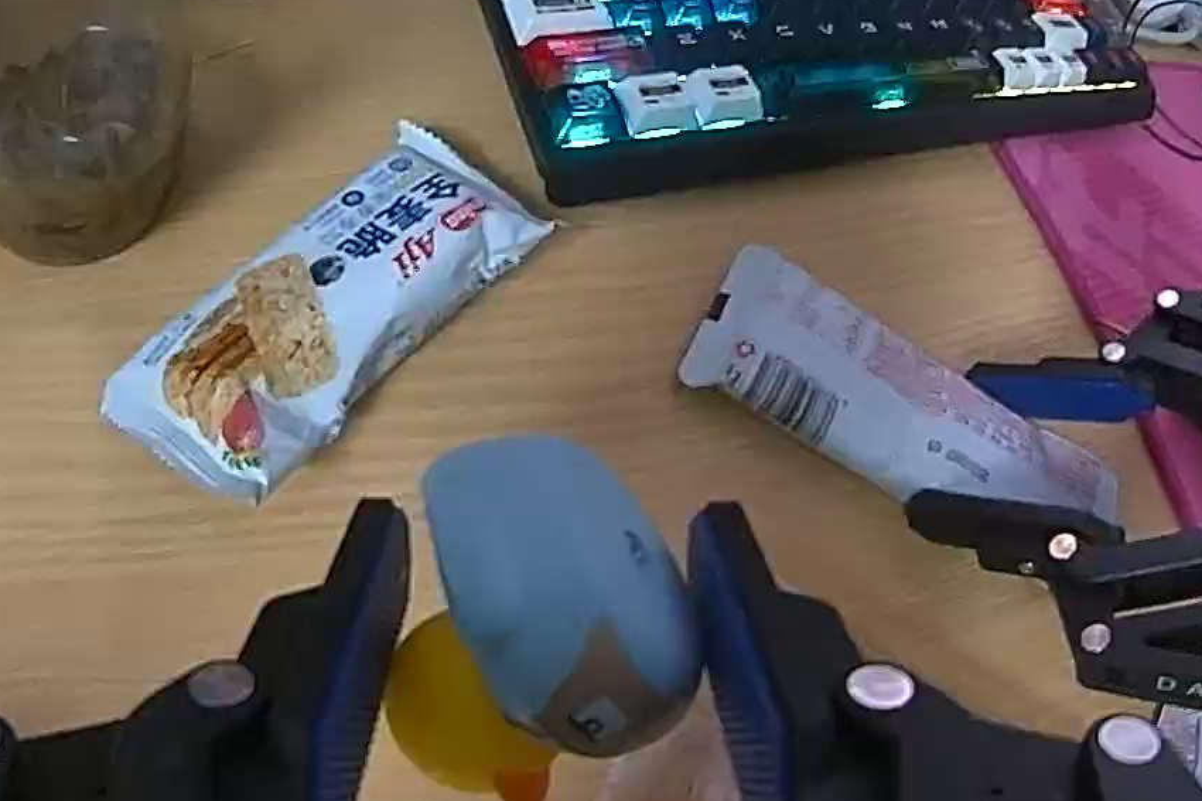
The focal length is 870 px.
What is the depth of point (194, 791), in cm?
6.2
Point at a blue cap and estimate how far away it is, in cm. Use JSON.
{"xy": [566, 576], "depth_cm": 9.8}
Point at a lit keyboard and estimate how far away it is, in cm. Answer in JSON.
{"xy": [806, 38], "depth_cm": 28.1}
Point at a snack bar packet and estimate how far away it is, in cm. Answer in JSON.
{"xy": [325, 307], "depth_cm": 19.1}
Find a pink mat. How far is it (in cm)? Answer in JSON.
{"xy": [1160, 194], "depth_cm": 32.3}
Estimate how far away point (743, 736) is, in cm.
8.5
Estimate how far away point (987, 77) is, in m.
0.30
